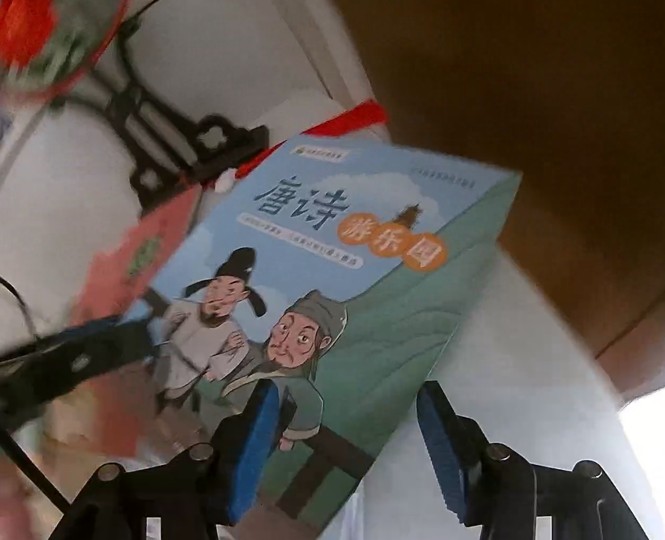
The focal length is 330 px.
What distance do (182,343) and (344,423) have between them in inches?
3.79

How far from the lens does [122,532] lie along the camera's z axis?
0.138 ft

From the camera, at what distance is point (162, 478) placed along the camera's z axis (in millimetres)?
60

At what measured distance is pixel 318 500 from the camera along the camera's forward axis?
102 millimetres

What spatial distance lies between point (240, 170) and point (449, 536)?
276mm

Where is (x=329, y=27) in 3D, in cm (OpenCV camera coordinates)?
(-0.5, -23.2, 25.0)

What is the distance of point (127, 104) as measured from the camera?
19.8 cm

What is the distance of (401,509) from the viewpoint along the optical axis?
0.105 meters

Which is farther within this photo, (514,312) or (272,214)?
(272,214)

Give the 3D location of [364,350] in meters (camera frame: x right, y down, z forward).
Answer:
(0.013, 0.033, 0.131)

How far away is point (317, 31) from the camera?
25.2 centimetres

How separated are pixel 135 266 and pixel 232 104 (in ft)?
0.570

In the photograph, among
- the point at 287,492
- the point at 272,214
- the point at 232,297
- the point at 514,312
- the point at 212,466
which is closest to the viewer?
the point at 212,466

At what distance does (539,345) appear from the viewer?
0.117m

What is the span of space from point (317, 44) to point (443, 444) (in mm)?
328

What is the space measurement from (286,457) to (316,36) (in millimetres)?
330

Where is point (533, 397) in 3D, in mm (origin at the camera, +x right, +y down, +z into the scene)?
(82, 50, 108)

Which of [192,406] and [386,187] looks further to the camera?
[386,187]

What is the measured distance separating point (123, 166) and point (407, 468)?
1.122ft

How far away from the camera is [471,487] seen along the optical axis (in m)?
0.060

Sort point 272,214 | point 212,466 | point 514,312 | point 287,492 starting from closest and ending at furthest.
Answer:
point 212,466 → point 287,492 → point 514,312 → point 272,214

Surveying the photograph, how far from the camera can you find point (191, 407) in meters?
0.137

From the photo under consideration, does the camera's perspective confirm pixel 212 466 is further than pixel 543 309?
No
